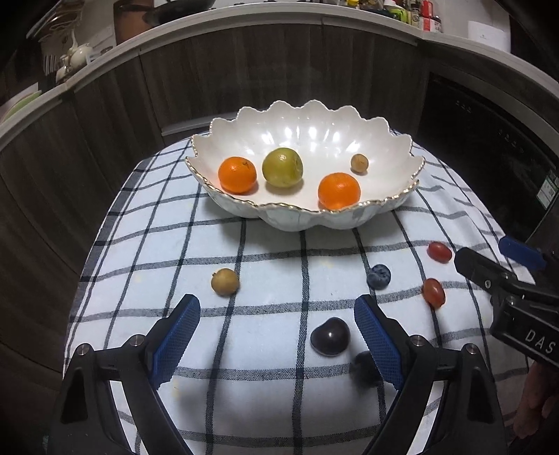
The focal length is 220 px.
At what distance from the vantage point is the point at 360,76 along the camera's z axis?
0.530 metres

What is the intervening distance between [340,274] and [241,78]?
0.667 metres

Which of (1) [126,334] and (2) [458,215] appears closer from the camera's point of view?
(1) [126,334]

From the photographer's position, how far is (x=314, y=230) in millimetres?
221

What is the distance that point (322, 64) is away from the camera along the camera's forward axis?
1.663ft

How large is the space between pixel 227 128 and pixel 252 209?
197mm

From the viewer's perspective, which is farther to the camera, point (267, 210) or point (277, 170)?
point (277, 170)

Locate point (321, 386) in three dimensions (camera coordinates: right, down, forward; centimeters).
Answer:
(3.1, 10.5, 12.4)

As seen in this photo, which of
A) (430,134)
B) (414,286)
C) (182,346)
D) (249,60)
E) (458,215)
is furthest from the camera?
(430,134)

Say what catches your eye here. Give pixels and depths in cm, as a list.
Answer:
- scalloped bowl [375,211]: 16.2 cm
- tan fruit [225,281]: 16.9 cm
- green fruit [282,167]: 22.5 cm

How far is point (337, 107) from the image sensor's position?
2.069 ft

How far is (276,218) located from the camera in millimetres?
164

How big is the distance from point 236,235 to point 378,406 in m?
0.206

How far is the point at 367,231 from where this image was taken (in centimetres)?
21.6

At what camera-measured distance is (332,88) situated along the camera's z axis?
574 mm

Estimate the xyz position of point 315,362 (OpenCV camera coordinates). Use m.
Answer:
(0.028, 0.091, 0.137)

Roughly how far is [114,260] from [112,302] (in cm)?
5.7

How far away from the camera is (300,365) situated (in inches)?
5.35
